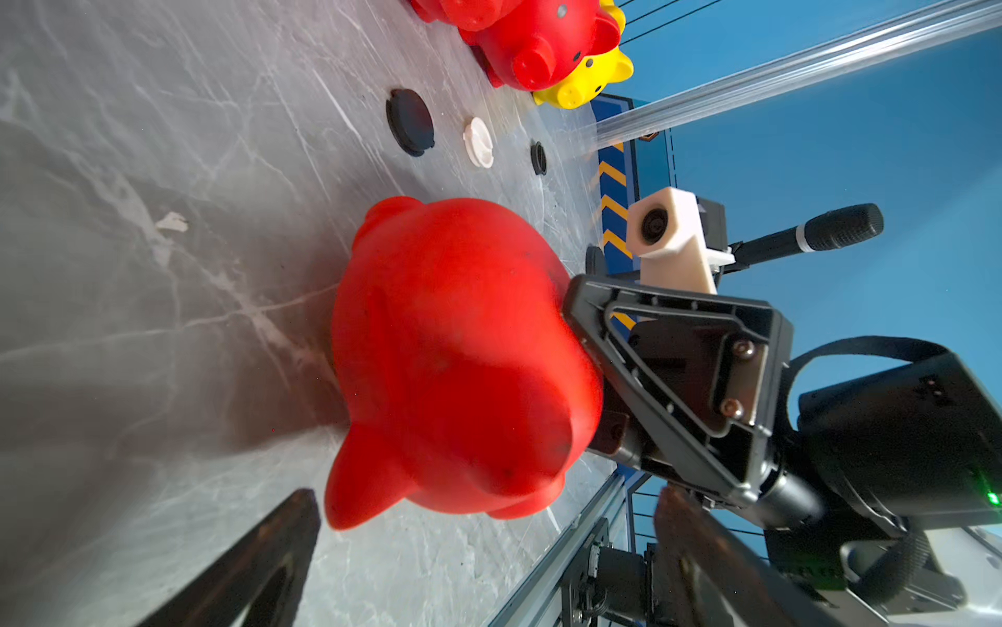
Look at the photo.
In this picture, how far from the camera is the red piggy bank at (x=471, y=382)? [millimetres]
104
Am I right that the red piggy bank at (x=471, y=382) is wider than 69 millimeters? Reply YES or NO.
YES.
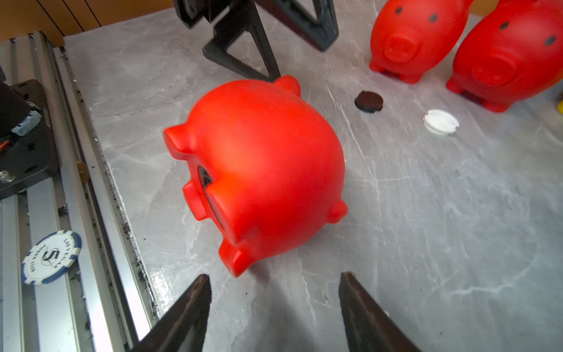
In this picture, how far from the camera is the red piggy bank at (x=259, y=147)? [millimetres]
90
